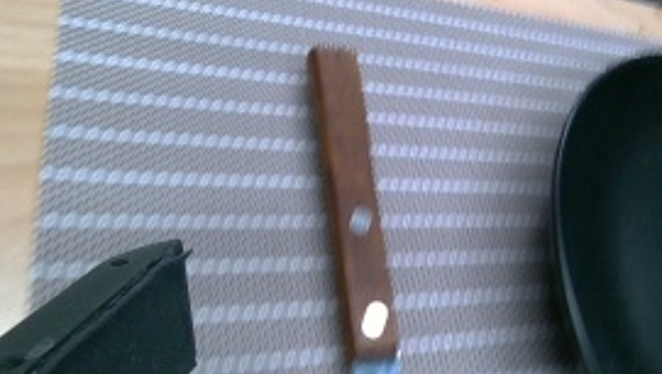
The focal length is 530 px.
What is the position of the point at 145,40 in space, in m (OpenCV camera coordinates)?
(-0.055, -0.044, 0.174)

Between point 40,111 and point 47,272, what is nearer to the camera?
point 47,272

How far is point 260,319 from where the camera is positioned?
0.455 ft

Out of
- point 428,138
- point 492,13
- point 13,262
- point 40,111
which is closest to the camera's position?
point 13,262

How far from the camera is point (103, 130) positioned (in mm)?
155

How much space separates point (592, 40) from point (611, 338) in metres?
0.152

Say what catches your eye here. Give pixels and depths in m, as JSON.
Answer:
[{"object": "knife", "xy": [362, 304], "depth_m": 0.140}, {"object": "striped placemat", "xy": [186, 167], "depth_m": 0.155}]

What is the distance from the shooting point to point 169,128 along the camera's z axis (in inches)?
6.33

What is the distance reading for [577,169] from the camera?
0.164m

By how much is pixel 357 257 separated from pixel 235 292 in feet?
0.110

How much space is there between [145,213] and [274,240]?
34mm

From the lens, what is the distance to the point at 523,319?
158mm

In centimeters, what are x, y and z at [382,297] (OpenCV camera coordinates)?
(1.4, 3.0, 14.3)

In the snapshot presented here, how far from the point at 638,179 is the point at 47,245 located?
7.51 inches

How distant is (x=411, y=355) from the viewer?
0.470 ft

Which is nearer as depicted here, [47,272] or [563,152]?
[47,272]

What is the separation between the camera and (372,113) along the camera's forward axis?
18.3 cm

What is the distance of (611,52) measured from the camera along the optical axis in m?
0.240
